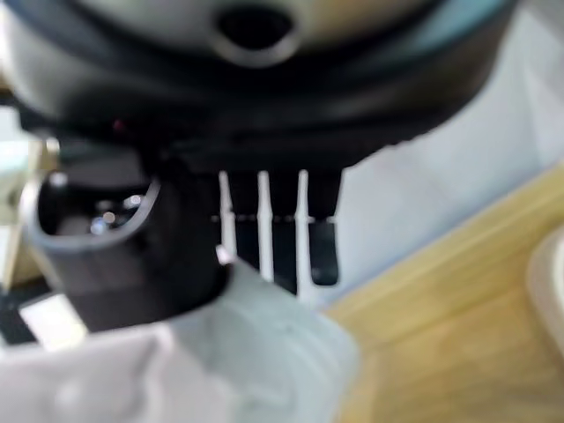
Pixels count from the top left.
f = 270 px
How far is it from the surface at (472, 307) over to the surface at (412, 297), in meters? 0.058 m.
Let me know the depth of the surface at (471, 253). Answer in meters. 0.271 m.
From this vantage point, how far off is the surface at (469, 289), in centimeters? 27.1 cm.
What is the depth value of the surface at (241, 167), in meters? 0.074 m.
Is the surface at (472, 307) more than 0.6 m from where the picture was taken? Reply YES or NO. NO.
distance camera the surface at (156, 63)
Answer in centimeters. 4.4 cm.
